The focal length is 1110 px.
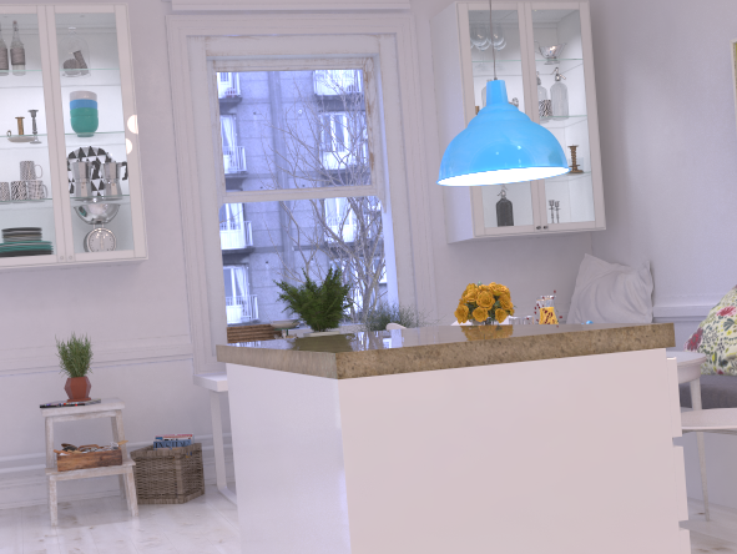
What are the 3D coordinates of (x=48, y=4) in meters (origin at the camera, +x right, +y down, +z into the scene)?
(-1.61, -1.37, 5.53)

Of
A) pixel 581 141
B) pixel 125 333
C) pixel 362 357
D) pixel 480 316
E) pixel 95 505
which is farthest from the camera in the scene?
pixel 581 141

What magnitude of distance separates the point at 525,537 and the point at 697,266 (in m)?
4.15

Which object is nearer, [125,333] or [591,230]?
[125,333]

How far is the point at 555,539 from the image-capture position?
1.98 m

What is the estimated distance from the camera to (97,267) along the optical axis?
592 centimetres

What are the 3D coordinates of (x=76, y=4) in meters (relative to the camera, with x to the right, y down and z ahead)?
(-1.47, -1.37, 5.57)

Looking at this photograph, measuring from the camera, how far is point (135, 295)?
5970mm

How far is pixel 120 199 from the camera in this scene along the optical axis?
5.58 meters

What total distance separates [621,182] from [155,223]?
2671 mm

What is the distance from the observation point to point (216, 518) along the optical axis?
16.3 feet

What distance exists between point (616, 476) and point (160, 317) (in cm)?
429

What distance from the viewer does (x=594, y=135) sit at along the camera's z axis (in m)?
6.43

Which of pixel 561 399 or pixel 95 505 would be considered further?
pixel 95 505

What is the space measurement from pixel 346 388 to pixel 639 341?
22.3 inches

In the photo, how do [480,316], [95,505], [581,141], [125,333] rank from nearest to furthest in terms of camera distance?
1. [480,316]
2. [95,505]
3. [125,333]
4. [581,141]

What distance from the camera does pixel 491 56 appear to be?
20.5 feet

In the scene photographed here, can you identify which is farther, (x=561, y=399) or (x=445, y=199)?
(x=445, y=199)

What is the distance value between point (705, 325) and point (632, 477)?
10.4 feet

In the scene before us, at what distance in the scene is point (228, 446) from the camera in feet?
19.8

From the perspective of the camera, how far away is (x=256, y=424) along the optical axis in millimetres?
2542

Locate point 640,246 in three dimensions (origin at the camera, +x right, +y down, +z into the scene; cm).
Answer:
(153, -17, 633)

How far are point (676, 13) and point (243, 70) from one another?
2.36 metres
